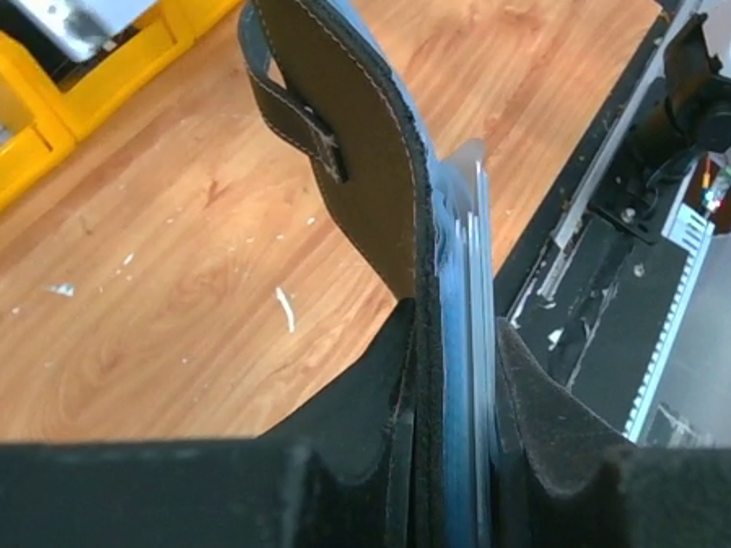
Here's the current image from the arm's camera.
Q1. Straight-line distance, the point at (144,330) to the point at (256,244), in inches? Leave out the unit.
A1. 3.7

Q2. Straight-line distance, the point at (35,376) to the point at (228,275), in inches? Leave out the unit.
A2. 5.0

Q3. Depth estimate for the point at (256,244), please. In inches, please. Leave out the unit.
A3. 20.0

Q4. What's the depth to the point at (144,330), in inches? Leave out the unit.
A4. 18.4

